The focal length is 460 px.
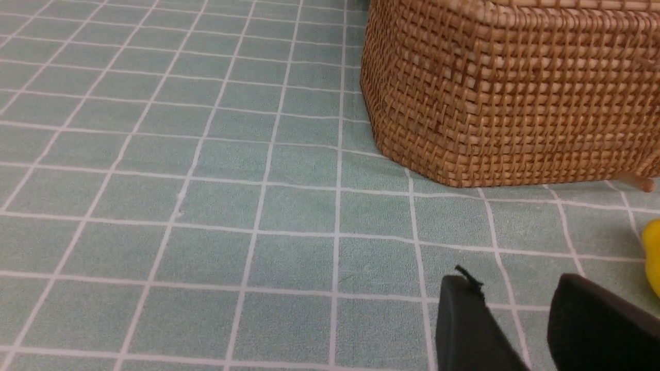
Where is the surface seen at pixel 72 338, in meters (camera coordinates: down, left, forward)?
(0.068, 0.120, 0.215)

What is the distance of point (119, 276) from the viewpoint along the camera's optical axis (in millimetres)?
242

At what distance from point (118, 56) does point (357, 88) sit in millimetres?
214

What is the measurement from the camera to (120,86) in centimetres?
38.1

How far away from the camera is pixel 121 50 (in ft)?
1.39

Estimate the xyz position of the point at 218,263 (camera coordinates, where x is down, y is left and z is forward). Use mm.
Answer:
(39, 62, 253)

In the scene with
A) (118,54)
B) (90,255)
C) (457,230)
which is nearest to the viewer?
(90,255)

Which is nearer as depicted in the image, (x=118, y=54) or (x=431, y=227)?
(x=431, y=227)

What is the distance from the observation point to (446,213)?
29.3cm

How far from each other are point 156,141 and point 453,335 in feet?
0.96

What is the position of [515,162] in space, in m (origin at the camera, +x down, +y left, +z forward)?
(-0.019, -0.117, 0.300)

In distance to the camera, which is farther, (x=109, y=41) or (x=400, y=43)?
(x=109, y=41)

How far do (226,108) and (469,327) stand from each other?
1.025 feet

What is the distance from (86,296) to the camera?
232 mm

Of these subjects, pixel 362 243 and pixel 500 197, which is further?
pixel 500 197

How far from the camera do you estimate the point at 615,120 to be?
28.7 centimetres

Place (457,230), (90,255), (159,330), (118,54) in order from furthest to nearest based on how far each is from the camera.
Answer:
1. (118,54)
2. (457,230)
3. (90,255)
4. (159,330)

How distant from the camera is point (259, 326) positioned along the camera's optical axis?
0.741 feet

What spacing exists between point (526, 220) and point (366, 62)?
178 millimetres

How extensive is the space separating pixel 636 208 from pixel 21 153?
1.335 ft

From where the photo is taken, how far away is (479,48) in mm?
252

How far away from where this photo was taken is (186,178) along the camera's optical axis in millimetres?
303

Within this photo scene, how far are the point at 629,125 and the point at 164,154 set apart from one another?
0.988 feet
